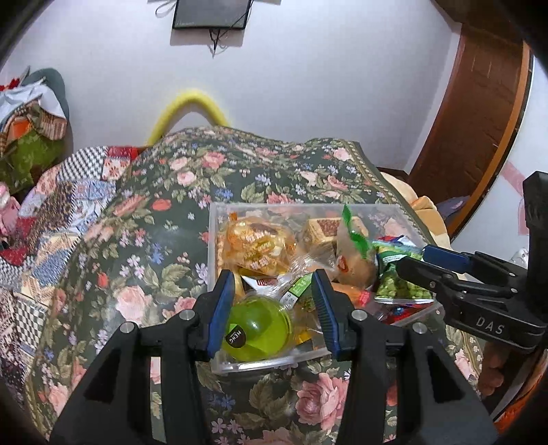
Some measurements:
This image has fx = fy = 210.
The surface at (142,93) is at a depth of 88 cm.
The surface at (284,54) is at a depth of 97 cm.
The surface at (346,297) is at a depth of 9 cm.
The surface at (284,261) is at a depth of 16 cm.
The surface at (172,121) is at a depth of 107 cm.
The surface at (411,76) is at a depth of 118 cm.
